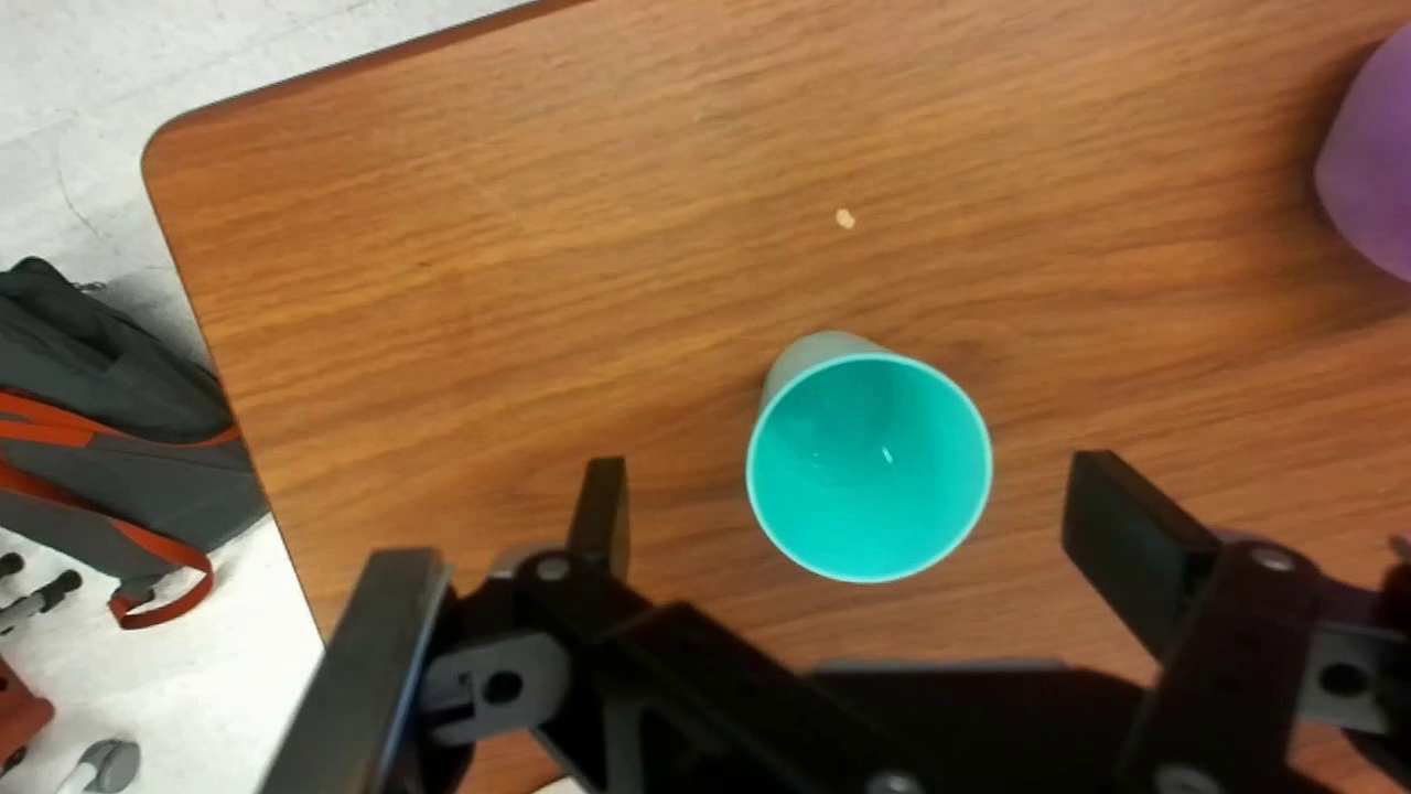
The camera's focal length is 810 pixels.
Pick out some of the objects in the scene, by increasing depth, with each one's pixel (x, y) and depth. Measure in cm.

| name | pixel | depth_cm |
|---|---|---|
| turquoise cup | [865, 463] | 23.4 |
| black bag | [120, 454] | 89.5 |

